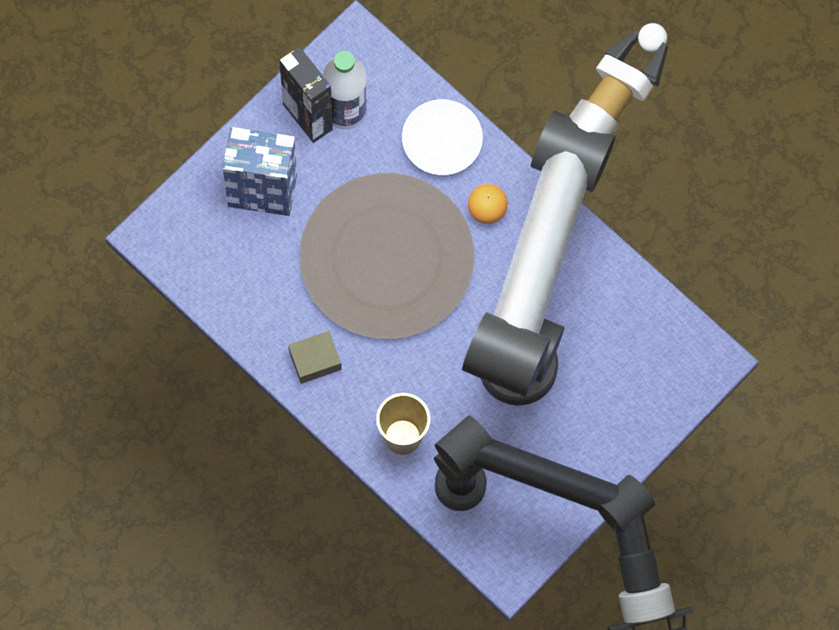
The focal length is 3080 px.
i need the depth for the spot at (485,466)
roughly 14 feet
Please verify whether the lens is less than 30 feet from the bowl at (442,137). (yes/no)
yes
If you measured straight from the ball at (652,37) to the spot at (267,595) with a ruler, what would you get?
roughly 5 feet
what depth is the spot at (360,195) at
roughly 16 feet
